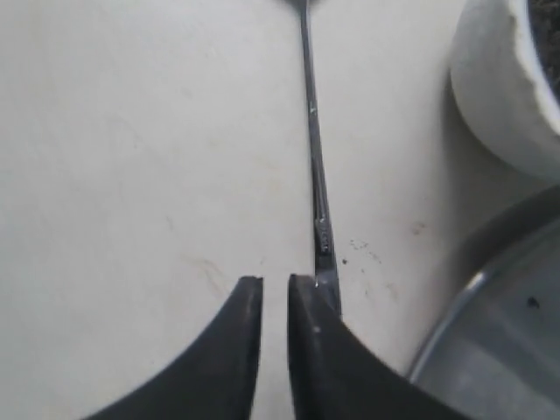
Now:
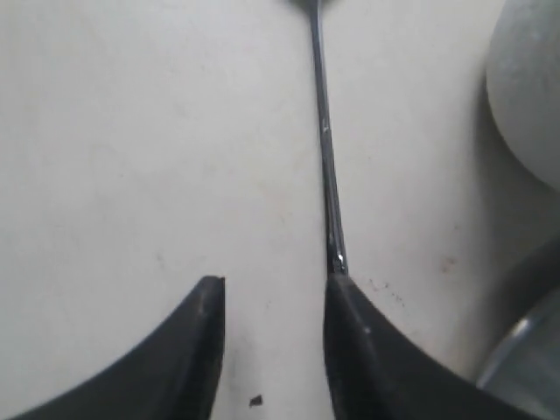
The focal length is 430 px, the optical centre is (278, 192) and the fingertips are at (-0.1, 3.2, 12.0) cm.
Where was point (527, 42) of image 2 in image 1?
[477, 37]
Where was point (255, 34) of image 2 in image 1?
[251, 28]
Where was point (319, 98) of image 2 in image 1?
[307, 83]
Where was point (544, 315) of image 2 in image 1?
[499, 268]
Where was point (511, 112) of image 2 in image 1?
[469, 95]
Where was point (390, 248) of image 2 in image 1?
[369, 213]
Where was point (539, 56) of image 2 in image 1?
[486, 48]
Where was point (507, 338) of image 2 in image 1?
[464, 290]
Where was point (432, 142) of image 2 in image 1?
[405, 123]
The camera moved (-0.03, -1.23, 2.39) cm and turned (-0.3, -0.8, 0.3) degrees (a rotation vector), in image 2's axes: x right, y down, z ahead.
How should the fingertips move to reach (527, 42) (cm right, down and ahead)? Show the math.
Same point in image 1: (477, 37)
Lens distortion: small
Without the rotation = (477, 37) rotated by (0.3, 0.8, -0.3) degrees = (484, 32)
Parallax in x = 484 - 527 = -43 px
Pixels from centre = 484 - 278 = 206 px
Depth = (focal length × move right - pixels from centre × move ahead) / parallax = (430 × (-0.03) - 206 × 2.39) / (-43) = (-12.9 - 492.34) / (-43) = -505.24 / (-43) = 11.7 cm
Right of the camera = (x - centre x) × depth / focal length = (527 - 278) × 11.7 / 430 = 6.8 cm
Down from the camera = (y - centre y) × depth / focal length = (42 - 192) × 11.7 / 430 = -4.1 cm
Offset = (right, down, depth) - fingertips = (6.8, -4.1, 11.7) - (-0.1, 3.2, 12.0) = (6.9, -7.3, -0.3) cm
Would closing now pinch that exact spot? no
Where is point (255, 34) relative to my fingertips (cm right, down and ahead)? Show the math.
Same point in image 1: (251, 28)
Lens distortion: small
Without the rotation = (251, 28) rotated by (0.3, 0.8, -0.3) degrees = (256, 26)
Parallax in y = 26 - 34 = -8 px, too small to triangulate
Depth by eye ≈ 15.2 cm
Right of the camera = (x - centre x) × depth / focal length = (255 - 278) × 15.2 / 430 = -0.8 cm
Down from the camera = (y - centre y) × depth / focal length = (34 - 192) × 15.2 / 430 = -5.6 cm
Offset = (right, down, depth) - fingertips = (-0.8, -5.6, 15.2) - (-0.1, 3.2, 12.0) = (-0.7, -8.8, 3.2) cm
Would closing now pinch that exact spot? no
